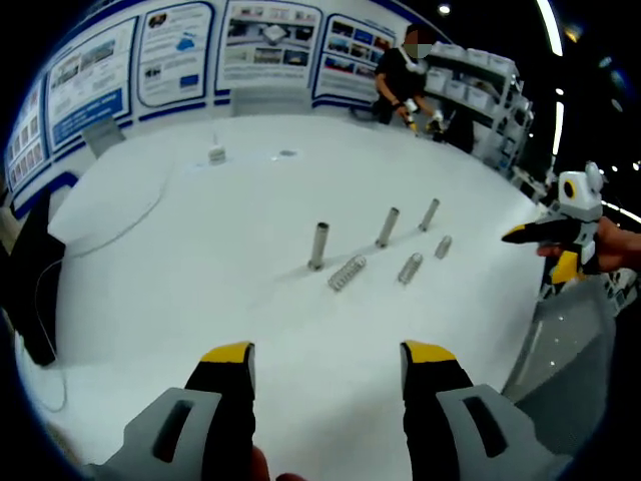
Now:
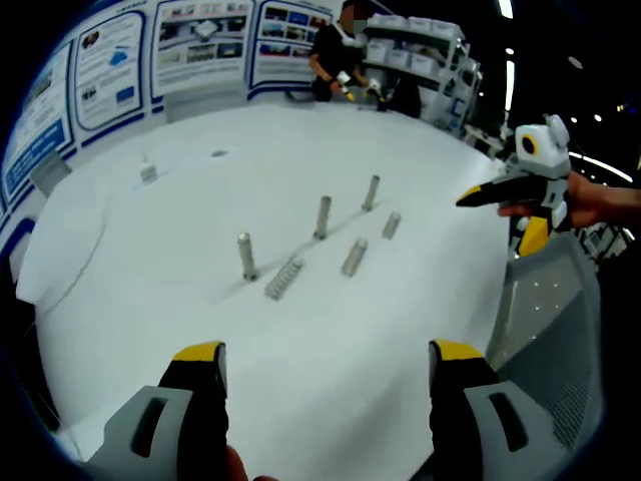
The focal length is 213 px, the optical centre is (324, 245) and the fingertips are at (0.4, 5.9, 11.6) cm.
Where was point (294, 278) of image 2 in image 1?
[355, 276]
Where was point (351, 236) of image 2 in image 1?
[408, 250]
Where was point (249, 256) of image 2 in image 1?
[322, 243]
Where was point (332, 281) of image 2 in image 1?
[388, 285]
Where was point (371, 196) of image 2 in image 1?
[428, 218]
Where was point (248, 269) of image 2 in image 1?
[316, 257]
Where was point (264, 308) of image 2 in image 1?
[325, 298]
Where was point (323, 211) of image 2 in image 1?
[389, 221]
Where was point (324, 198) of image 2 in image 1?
[392, 209]
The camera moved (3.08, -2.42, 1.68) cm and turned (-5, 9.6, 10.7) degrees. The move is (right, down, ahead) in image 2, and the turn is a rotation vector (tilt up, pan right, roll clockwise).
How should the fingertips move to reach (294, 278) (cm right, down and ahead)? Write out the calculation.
Same point in image 1: (355, 276)
Lens distortion: small
Without the rotation = (355, 276) rotated by (5, -9.6, -10.7) degrees = (323, 254)
Shift in x = 323 - 294 = 29 px
Pixels from centre = 323 - 324 = -1 px
Depth = (focal length * move right - pixels from centre * move ahead) / shift = (213 * 3.08 - (-1) * 1.68) / 29 = (656.04 - (-1.68)) / 29 = 657.72 / 29 = 22.7 cm
Right of the camera = (x - centre x) * depth / focal length = (294 - 324) * 22.7 / 213 = -3.2 cm
Down from the camera = (y - centre y) * depth / focal length = (278 - 245) * 22.7 / 213 = 3.5 cm
Offset = (right, down, depth) - fingertips = (-3.2, 3.5, 22.7) - (0.4, 5.9, 11.6) = (-3.6, -2.4, 11.1) cm
If I closed now, would that point be between the fingertips? no
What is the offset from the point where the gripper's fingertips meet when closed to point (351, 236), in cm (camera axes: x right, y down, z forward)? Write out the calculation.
Same point in image 1: (408, 250)
Lens distortion: too large to triangulate
Estimated depth ≈ 28.0 cm
Right of the camera = (x - centre x) * depth / focal length = (351 - 324) * 28.0 / 213 = 3.5 cm
Down from the camera = (y - centre y) * depth / focal length = (236 - 245) * 28.0 / 213 = -1.2 cm
Offset = (right, down, depth) - fingertips = (3.5, -1.2, 28.0) - (0.4, 5.9, 11.6) = (3.1, -7.1, 16.4) cm
If I closed now, would that point be between the fingertips? no
